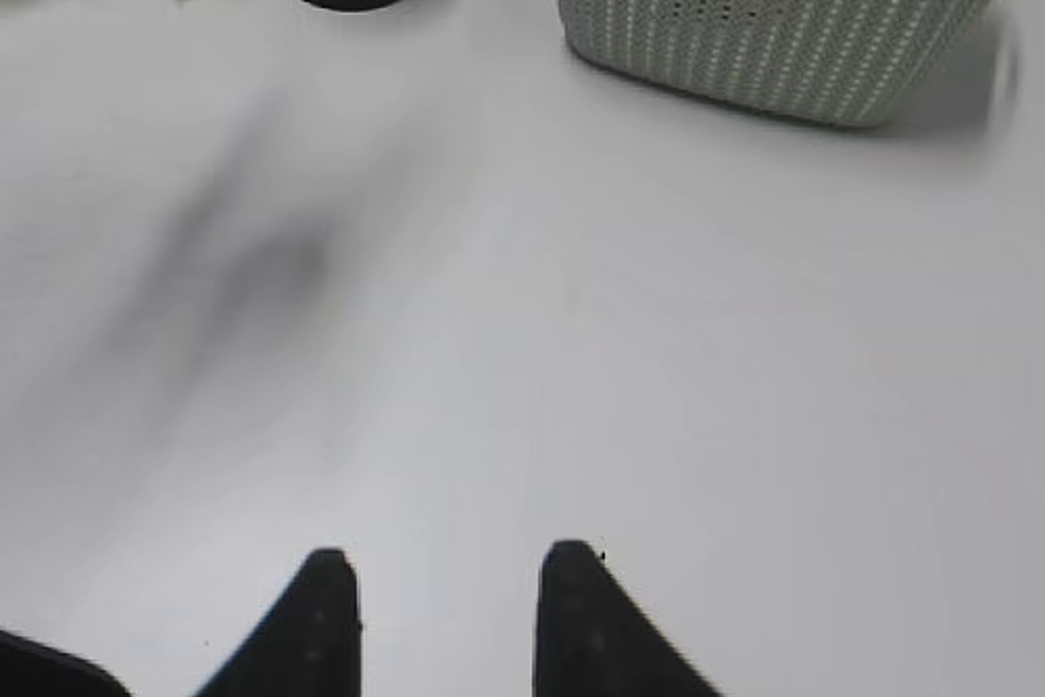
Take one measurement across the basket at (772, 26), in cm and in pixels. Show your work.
Real size ≈ 16.9 cm
Edge pixels: (566, 40), (956, 40)
Size in pixels = 956 - 566 = 390 px
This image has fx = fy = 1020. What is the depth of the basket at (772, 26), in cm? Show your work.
Depth = focal length × real size / size in pixels = 1020 × 16.9 / 390 = 44.2 cm
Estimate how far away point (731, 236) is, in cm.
43.6
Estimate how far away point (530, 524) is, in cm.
35.8
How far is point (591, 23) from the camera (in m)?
0.47
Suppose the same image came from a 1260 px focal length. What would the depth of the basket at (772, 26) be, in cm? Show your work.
Depth = focal length × real size / size in pixels = 1260 × 16.9 / 390 = 54.6 cm
